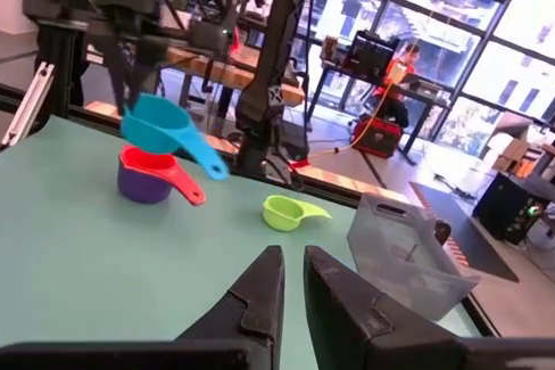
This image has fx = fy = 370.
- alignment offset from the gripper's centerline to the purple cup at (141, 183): Left 18.1 centimetres, down 9.8 centimetres
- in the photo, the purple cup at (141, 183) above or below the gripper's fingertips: Above
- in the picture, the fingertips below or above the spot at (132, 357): Above
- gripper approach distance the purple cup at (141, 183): 38.3 centimetres
